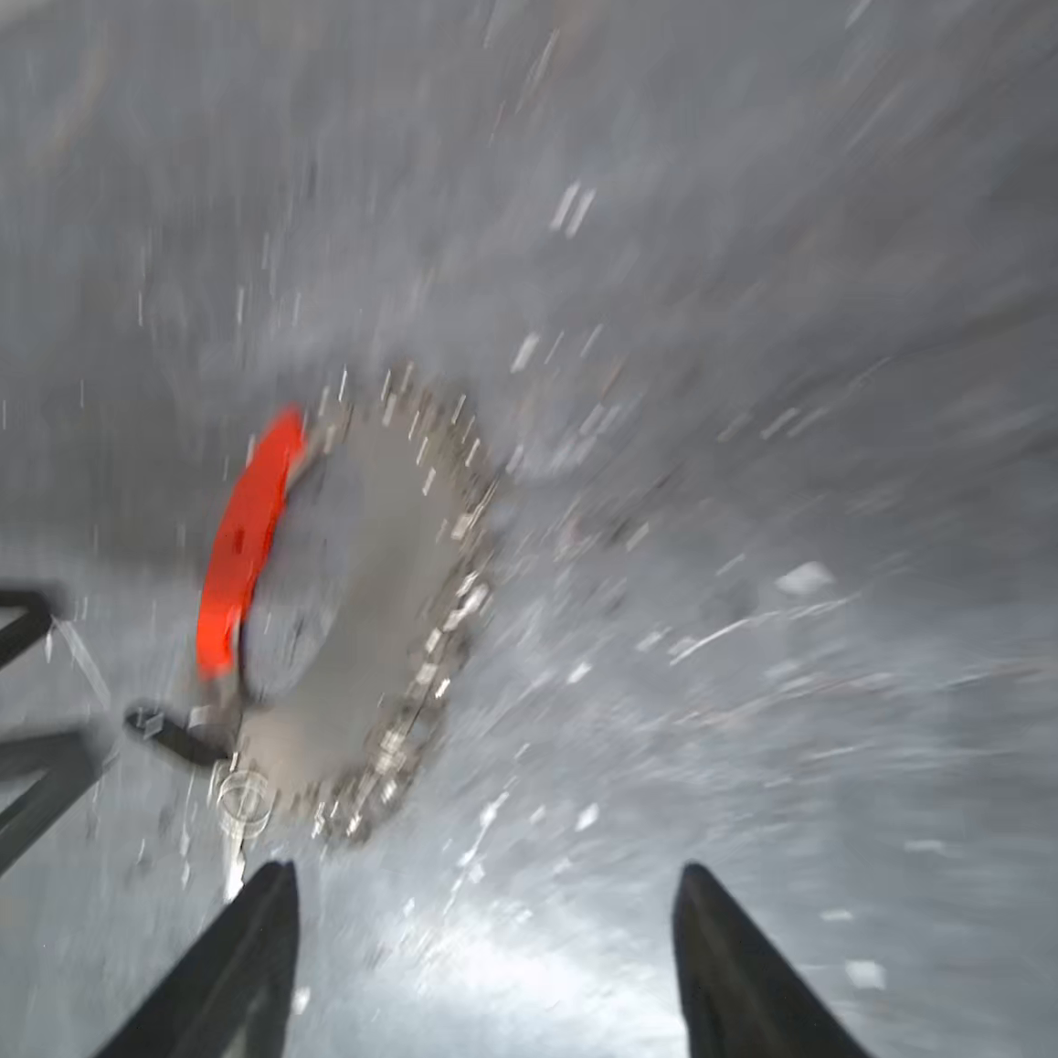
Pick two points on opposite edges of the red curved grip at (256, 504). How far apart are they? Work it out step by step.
True size ≈ 12.0 cm
Endpoints: (202, 674), (287, 409)
Size in pixels = sqrt((287 - 202)^2 + (674 - 409)^2) = 278 px
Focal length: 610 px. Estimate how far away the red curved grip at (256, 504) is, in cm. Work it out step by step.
Depth = focal length * true size / size in pixels = 610 * 12.0 / 278 = 26.3 cm
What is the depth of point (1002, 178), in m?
0.173
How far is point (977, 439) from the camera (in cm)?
17.1
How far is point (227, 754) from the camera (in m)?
0.275
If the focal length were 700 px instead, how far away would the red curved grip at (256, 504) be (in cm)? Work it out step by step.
Depth = focal length * true size / size in pixels = 700 * 12.0 / 278 = 30.2 cm
